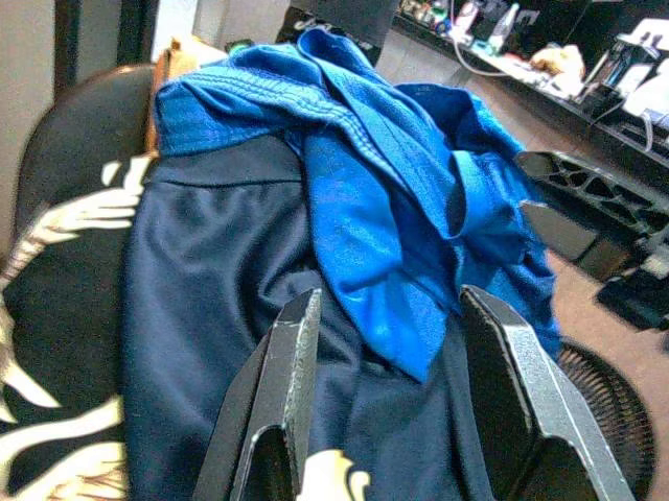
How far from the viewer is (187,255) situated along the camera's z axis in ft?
0.585

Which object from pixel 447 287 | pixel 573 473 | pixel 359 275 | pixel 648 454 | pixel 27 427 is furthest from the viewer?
pixel 648 454

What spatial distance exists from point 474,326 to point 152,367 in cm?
10.6

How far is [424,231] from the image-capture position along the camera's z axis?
0.245 metres

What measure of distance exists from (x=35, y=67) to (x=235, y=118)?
0.669 meters

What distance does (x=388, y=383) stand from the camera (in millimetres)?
193

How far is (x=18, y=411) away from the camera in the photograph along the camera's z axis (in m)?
0.134

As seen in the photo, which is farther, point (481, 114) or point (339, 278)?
point (481, 114)

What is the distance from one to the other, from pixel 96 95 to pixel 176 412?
341mm

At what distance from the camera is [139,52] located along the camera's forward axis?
0.815 m

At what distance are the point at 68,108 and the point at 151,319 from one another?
308mm

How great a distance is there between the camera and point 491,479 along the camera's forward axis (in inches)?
3.11

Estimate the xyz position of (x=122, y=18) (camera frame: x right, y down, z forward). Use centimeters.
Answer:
(-39.2, -42.4, 76.9)

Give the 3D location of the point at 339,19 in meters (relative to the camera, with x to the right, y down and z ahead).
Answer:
(0.003, -0.550, 1.004)

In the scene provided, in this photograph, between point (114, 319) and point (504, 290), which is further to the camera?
point (504, 290)

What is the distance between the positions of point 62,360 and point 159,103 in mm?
150

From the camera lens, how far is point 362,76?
0.286m

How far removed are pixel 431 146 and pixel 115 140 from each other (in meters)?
0.280

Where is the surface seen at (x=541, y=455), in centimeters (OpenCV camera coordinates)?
(3.2, 3.3, 6.7)

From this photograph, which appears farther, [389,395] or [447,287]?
[447,287]

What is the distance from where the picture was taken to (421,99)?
30.0cm

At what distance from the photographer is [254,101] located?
9.38 inches

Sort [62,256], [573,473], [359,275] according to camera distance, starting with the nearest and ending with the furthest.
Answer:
[573,473]
[62,256]
[359,275]
